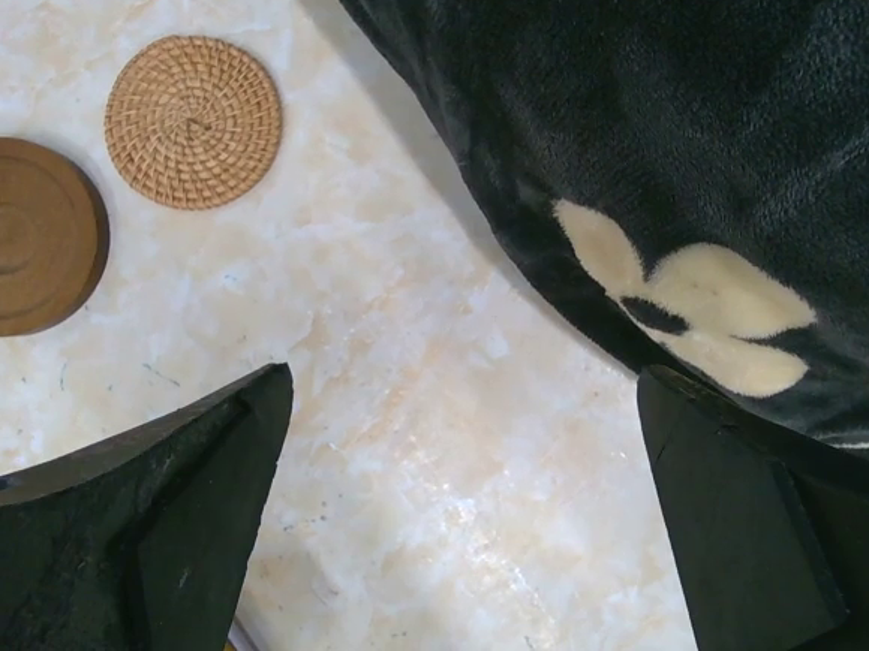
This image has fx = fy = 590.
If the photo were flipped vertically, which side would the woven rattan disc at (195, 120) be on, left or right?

Left.

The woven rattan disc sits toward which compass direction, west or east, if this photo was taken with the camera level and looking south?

East.

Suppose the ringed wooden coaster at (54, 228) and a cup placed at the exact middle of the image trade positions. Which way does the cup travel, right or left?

Left.

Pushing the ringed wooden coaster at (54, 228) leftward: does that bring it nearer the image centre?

No.

